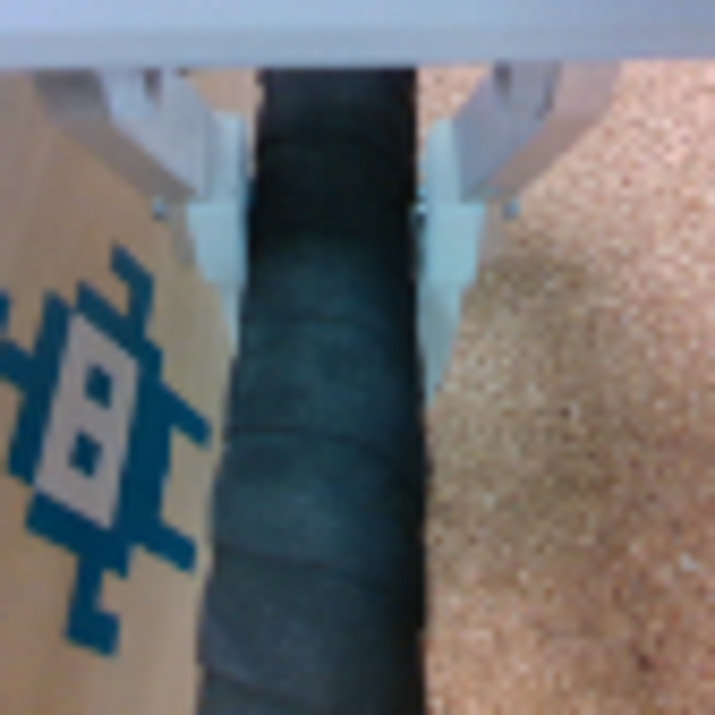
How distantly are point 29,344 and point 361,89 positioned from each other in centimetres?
8.2

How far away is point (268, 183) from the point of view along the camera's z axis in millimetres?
145

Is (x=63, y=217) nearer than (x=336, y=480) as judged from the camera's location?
No

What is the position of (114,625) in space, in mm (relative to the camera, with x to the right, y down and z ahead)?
(-51, 55, 185)

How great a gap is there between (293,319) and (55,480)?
75 mm

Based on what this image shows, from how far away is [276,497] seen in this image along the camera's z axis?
116 mm

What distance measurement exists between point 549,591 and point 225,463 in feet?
0.508

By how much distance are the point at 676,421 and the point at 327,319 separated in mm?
165

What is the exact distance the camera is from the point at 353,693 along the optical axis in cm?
10.5

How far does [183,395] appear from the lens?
22.3 cm

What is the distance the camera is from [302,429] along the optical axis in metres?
0.120

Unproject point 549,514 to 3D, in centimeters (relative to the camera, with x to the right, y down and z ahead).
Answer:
(5.3, 4.6, 26.2)

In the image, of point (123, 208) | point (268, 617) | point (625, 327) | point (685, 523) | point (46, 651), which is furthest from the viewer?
point (625, 327)

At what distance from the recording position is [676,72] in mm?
323

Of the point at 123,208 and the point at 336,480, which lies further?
the point at 123,208

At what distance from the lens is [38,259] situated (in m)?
0.182

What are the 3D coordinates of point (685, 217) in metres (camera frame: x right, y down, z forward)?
(0.104, -0.046, 0.293)

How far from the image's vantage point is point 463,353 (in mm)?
299

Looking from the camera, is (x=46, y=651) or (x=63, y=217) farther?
(x=63, y=217)

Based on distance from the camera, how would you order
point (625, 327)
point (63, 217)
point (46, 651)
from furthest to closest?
point (625, 327), point (63, 217), point (46, 651)

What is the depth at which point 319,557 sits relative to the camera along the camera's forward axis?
0.111 meters

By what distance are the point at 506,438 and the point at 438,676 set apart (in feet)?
0.241
